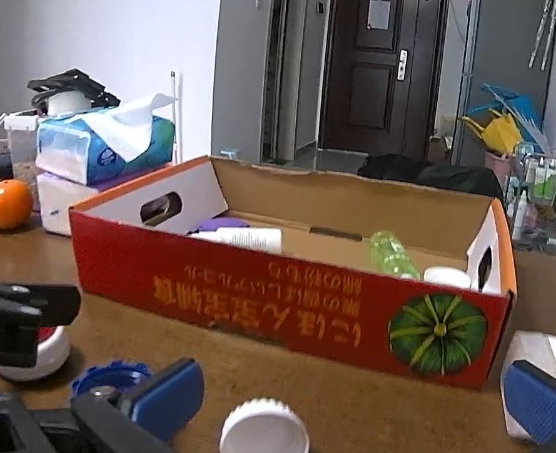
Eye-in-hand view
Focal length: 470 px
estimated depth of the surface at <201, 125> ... 2.808m
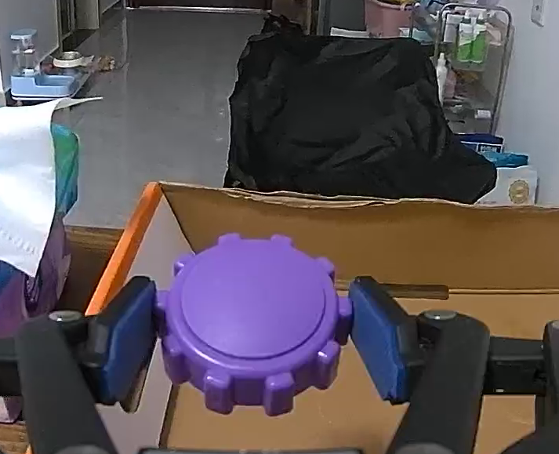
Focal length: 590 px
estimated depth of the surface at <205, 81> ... 2.858m
